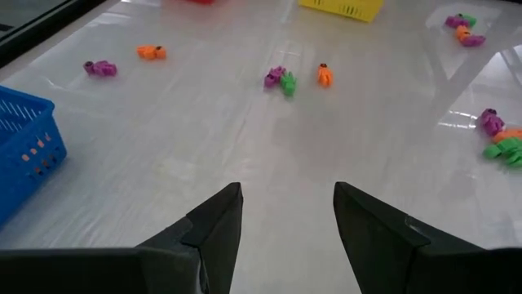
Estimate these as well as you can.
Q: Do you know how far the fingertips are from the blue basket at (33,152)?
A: 19.7 cm
